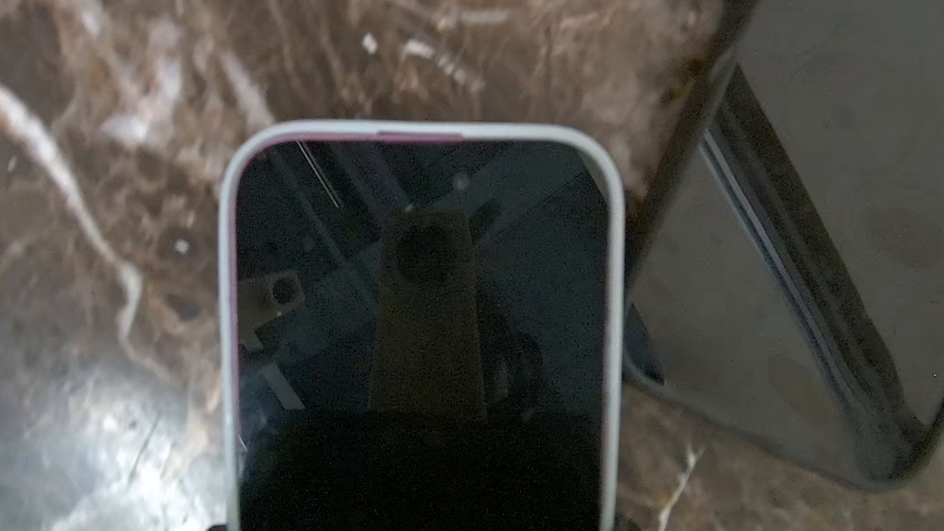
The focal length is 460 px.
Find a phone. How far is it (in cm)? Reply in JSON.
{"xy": [399, 456], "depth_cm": 9.0}
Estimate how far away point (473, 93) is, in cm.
9.6
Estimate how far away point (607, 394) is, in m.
0.09
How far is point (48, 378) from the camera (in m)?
0.10
